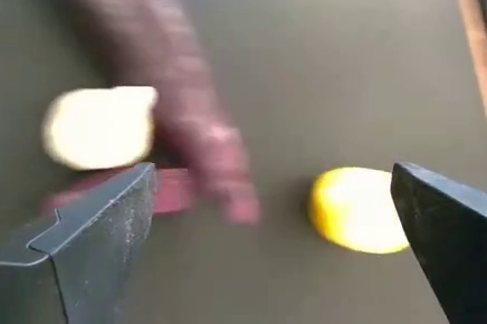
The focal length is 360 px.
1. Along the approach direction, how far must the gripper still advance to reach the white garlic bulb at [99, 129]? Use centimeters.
4.1 cm
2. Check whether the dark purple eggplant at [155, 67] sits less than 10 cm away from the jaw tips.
yes
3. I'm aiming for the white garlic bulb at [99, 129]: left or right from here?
left
